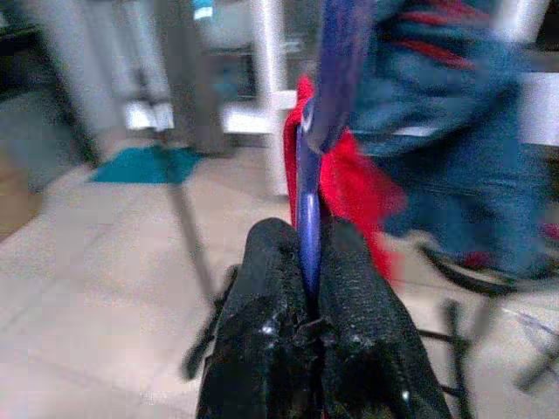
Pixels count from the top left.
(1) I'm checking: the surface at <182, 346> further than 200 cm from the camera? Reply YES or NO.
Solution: NO
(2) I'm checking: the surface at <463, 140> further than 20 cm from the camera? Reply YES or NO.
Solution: YES
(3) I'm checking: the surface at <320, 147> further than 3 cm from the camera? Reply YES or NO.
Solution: YES
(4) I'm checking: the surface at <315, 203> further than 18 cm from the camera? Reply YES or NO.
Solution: NO
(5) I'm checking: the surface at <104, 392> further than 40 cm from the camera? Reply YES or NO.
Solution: YES
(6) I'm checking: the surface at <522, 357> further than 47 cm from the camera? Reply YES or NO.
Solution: YES
